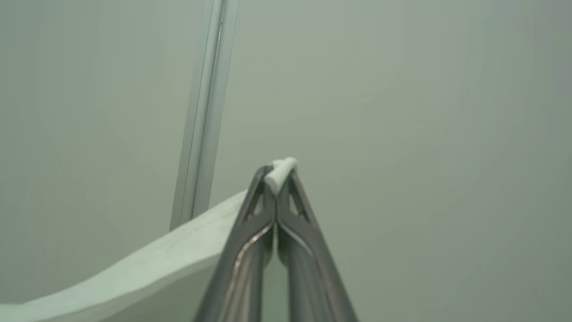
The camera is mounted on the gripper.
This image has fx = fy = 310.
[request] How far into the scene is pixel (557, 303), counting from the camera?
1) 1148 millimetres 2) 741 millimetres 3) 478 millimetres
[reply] 3) 478 millimetres
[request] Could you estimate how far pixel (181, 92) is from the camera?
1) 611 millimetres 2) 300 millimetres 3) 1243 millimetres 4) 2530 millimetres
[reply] 1) 611 millimetres
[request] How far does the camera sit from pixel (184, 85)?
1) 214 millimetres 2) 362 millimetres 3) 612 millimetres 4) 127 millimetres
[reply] 3) 612 millimetres
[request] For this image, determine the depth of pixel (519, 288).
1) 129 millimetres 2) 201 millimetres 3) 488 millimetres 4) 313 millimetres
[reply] 3) 488 millimetres
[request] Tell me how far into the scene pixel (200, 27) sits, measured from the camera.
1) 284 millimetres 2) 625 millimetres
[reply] 2) 625 millimetres
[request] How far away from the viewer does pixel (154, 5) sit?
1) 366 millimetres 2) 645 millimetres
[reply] 2) 645 millimetres
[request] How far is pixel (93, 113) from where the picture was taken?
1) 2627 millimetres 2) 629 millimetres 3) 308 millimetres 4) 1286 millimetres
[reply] 2) 629 millimetres
